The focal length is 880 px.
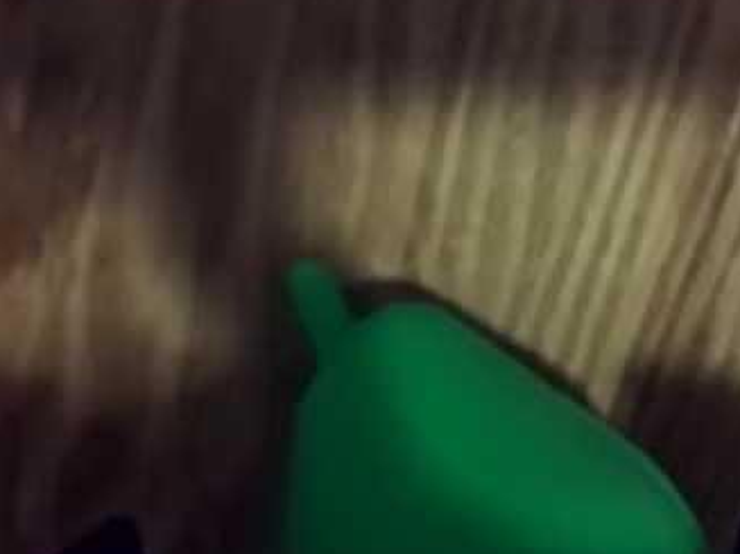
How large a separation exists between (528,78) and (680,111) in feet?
0.094

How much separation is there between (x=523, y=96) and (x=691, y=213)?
0.125 feet

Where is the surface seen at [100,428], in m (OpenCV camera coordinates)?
(-0.054, 0.030, 0.168)

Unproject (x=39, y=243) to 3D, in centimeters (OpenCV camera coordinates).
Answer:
(-6.4, -0.6, 16.1)

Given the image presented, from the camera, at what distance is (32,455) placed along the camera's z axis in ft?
0.559

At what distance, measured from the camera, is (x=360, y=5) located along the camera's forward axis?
149 millimetres

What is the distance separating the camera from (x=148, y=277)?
6.36 inches

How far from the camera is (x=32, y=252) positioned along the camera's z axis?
0.161 m

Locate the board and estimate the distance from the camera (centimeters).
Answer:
[342,96], 15.3 centimeters

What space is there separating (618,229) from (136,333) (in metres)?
0.093

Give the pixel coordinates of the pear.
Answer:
(458, 505)

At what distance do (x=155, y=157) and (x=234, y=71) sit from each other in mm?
22

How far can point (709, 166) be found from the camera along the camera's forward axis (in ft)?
0.497

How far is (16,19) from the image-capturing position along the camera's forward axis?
0.497 feet

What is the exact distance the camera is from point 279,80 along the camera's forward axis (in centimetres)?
15.3

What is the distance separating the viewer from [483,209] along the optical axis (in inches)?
6.15
